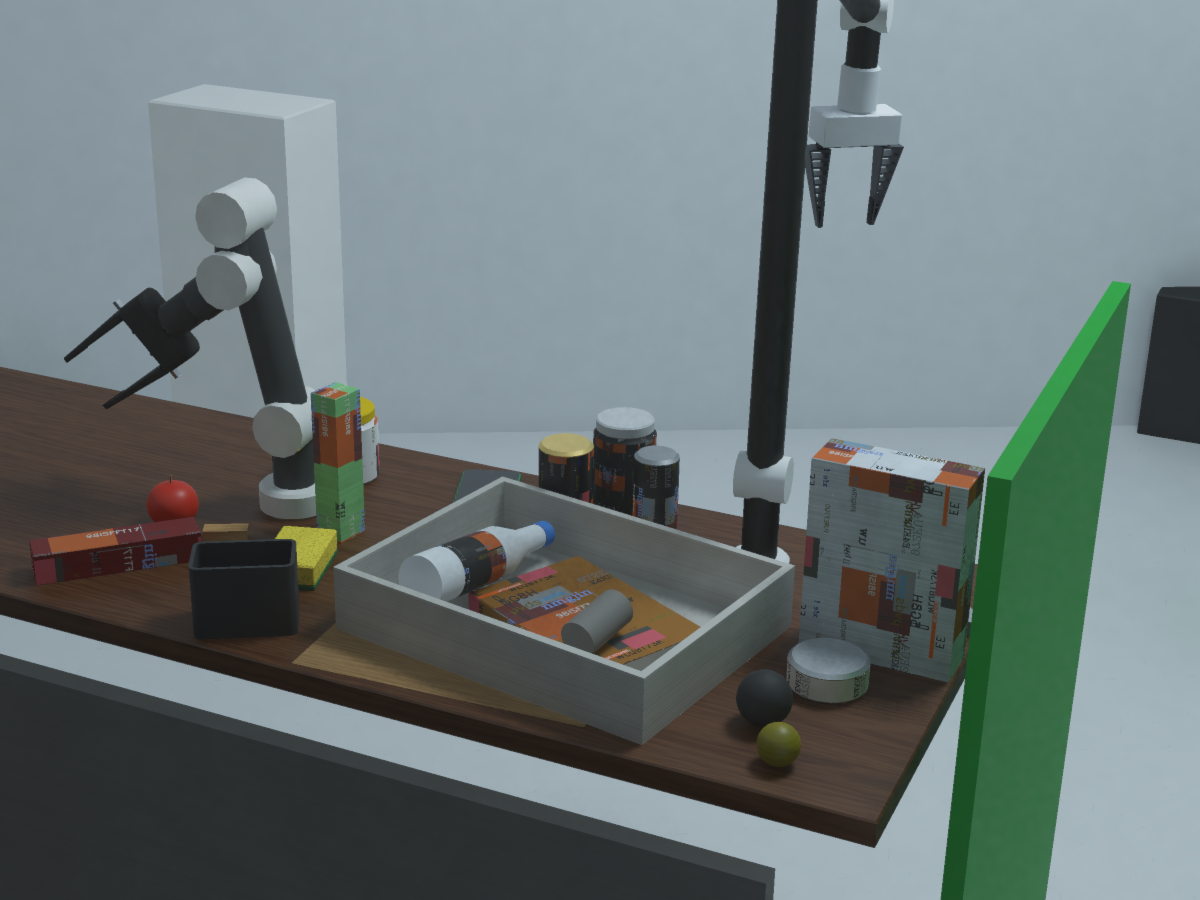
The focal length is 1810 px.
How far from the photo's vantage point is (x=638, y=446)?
2.204 metres

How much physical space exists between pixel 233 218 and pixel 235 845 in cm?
85.6

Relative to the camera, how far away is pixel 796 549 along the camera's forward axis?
2.180 metres

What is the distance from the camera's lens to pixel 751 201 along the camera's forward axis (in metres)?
4.396

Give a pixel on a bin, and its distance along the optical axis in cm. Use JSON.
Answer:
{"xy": [244, 588], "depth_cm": 193.4}

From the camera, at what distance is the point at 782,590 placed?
1960 millimetres

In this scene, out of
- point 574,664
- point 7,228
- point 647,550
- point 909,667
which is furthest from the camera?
point 7,228

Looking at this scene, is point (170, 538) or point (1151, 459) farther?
point (1151, 459)

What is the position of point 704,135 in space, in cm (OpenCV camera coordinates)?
(25.0, -75.1, 432.4)

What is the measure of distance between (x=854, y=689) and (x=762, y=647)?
0.456 ft

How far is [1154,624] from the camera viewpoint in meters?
3.704

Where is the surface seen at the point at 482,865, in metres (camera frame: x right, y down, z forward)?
(-0.090, 0.319, 1.389)

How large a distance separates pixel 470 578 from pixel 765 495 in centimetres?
34.4

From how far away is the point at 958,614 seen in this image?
6.151 ft

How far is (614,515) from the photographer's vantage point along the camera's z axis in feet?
6.837

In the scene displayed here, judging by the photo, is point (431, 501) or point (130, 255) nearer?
point (431, 501)

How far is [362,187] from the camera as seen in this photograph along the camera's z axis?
431.4 cm

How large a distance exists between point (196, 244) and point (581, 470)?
1.631 meters
